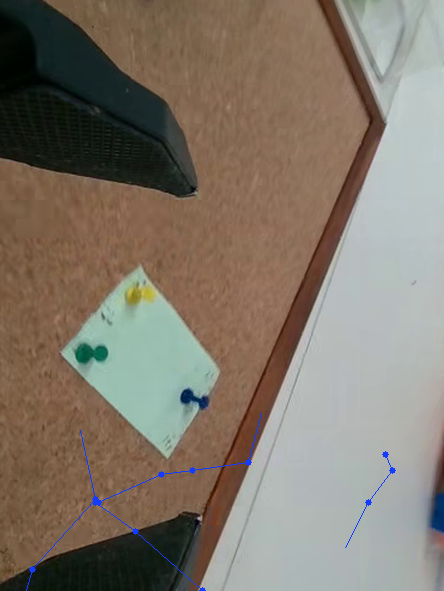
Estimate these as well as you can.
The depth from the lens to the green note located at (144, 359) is 0.203 m.
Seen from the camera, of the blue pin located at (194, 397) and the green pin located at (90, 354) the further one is the blue pin.
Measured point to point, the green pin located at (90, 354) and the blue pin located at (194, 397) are 0.058 m apart.
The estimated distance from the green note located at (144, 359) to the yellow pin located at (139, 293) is 0.029 m.
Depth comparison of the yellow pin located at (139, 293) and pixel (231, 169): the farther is pixel (231, 169).
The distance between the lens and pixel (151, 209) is 0.206 m.
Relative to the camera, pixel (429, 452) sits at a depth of 0.496 m.
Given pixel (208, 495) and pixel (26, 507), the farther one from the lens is pixel (208, 495).
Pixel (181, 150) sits 0.090 m from the camera.
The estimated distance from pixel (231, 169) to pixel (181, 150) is 0.160 m.
